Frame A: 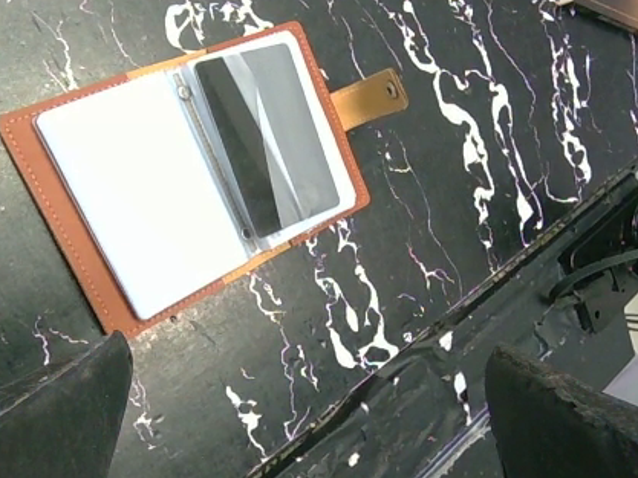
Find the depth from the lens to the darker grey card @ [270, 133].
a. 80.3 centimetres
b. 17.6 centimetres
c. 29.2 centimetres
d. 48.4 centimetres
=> c
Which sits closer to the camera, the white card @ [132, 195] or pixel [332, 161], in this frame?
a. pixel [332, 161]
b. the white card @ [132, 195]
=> b
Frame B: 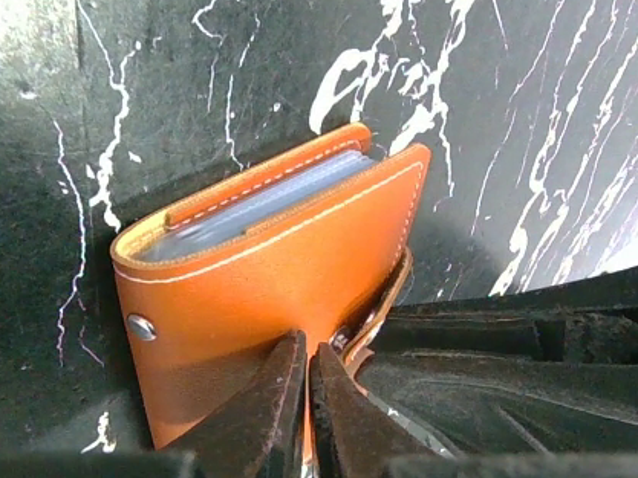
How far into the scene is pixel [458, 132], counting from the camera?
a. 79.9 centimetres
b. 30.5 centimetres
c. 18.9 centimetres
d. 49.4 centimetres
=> c
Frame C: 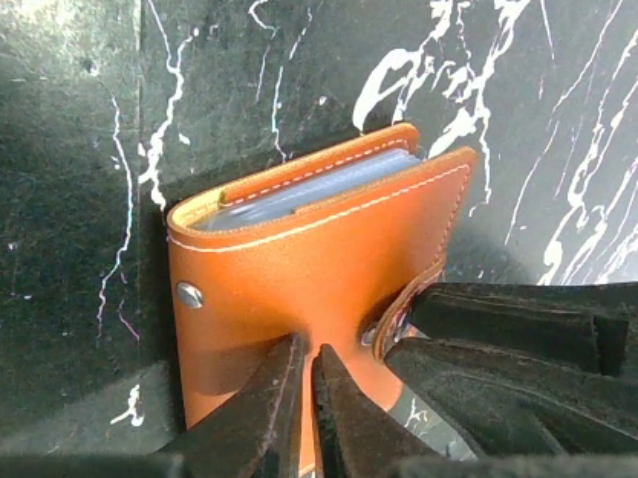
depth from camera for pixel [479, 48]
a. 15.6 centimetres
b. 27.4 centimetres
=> a
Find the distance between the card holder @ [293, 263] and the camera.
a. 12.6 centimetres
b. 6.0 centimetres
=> a
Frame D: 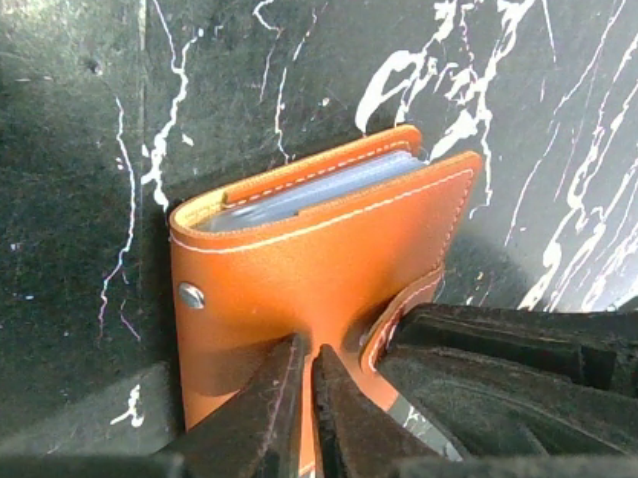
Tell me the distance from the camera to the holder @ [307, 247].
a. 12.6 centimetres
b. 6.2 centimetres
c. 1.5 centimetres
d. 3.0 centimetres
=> a
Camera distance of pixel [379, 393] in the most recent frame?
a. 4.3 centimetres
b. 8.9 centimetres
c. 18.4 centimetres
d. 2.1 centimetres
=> c
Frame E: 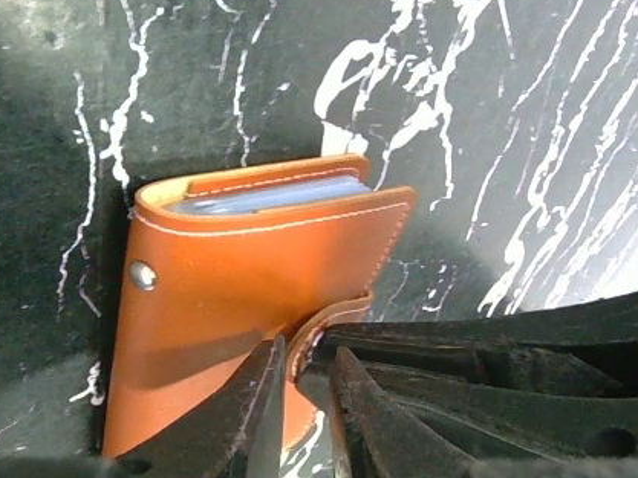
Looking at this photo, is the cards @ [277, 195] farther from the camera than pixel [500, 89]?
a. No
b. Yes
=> a
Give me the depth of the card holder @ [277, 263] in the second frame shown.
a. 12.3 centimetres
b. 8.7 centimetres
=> a
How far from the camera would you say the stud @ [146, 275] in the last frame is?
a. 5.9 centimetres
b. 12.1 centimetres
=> b
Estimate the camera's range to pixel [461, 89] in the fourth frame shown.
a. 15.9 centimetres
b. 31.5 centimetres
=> a
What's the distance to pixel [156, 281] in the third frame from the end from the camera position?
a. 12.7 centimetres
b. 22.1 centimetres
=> a
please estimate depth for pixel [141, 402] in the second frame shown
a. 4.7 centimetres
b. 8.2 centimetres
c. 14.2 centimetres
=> c
